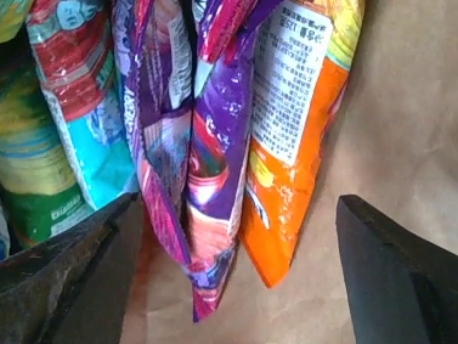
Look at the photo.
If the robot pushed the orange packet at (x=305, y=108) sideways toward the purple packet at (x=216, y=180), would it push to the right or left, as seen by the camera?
left
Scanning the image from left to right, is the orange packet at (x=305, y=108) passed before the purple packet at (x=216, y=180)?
no
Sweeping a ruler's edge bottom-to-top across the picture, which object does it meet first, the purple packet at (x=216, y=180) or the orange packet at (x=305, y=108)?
the purple packet
